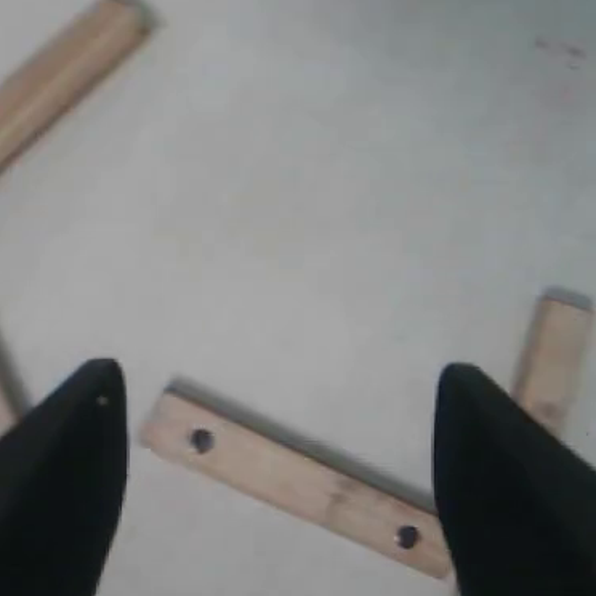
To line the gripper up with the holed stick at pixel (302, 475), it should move 0 inches right and 4 inches down.
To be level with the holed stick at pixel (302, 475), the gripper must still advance 4 inches.
